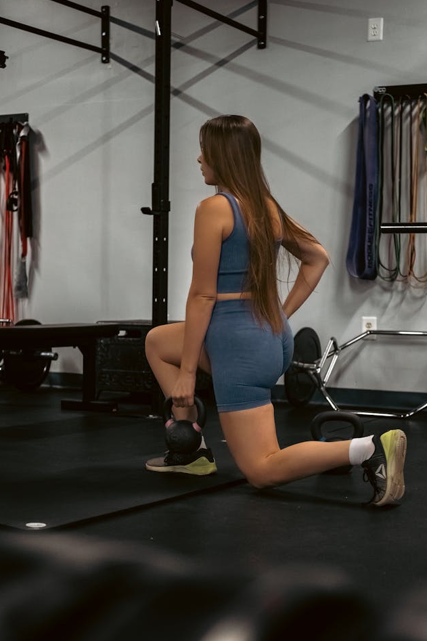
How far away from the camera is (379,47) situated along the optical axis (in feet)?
17.5

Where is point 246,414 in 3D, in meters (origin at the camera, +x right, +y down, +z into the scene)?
(0.10, 0.28, 2.73)

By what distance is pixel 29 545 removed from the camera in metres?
2.17

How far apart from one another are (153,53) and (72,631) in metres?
4.74

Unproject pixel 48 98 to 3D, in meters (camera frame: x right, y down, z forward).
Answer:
(-1.15, -1.54, 6.35)

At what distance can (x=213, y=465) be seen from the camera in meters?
3.23

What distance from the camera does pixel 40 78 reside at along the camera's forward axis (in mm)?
6371

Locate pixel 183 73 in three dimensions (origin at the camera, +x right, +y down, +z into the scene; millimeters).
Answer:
(-192, -1596, 5894)

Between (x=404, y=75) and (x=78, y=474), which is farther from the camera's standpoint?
(x=404, y=75)

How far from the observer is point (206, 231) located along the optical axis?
8.97ft

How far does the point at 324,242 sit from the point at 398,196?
539 millimetres

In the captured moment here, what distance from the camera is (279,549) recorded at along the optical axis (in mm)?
2307

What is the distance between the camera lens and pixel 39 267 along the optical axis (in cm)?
644

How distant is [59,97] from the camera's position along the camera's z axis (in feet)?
20.7

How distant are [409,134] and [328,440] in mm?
2723

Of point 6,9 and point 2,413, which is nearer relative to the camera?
point 2,413

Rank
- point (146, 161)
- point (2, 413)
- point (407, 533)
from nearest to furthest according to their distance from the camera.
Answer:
1. point (407, 533)
2. point (2, 413)
3. point (146, 161)

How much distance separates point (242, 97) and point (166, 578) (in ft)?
14.0

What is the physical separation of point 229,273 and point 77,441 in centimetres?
153

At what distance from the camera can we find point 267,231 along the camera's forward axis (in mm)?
2794

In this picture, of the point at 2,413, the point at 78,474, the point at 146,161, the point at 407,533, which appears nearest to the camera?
the point at 407,533

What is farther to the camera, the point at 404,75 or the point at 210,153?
the point at 404,75

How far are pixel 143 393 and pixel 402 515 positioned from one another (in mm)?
3086
